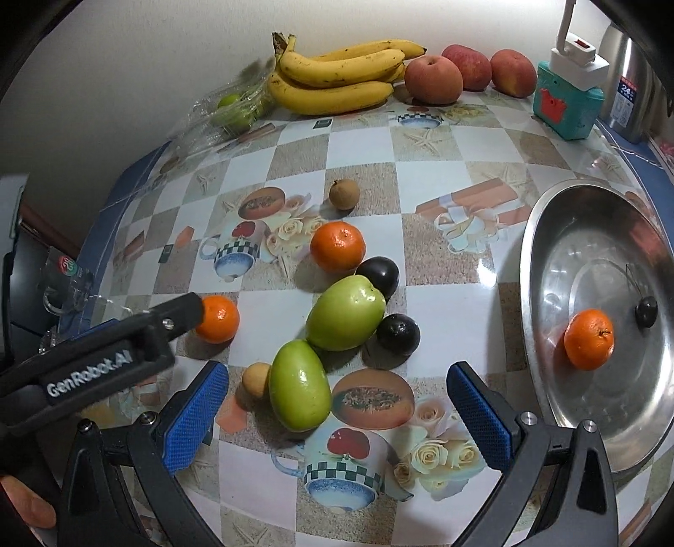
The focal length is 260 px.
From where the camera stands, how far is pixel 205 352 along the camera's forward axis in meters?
0.193

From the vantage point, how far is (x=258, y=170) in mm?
261

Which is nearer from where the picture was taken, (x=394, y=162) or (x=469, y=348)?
(x=469, y=348)

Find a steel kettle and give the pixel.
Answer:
[632,88]

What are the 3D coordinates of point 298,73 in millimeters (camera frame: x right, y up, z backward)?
(-47, 272, -238)

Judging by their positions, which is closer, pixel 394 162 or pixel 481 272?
pixel 481 272

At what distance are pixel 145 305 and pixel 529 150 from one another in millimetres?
456

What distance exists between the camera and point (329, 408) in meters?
0.136

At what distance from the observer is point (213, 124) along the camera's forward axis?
301mm

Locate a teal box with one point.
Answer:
(567, 105)

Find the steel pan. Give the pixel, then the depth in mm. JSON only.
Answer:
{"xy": [544, 236], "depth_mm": 136}

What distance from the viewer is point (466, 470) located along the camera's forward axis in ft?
0.378

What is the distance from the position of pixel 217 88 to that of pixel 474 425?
1.884 feet

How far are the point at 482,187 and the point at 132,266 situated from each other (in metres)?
0.422

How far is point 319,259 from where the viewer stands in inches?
6.71

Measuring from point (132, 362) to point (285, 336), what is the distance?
0.378 feet

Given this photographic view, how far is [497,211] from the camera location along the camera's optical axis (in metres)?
0.172

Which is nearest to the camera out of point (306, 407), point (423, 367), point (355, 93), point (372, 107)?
point (306, 407)

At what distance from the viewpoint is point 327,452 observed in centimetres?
14.2

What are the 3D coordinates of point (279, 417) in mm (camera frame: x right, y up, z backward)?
(-32, -73, -133)
